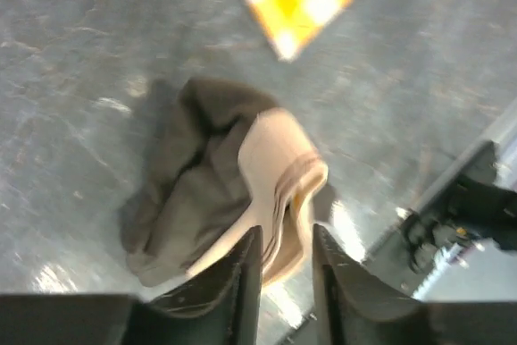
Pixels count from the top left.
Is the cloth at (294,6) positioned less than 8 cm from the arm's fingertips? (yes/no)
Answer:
no
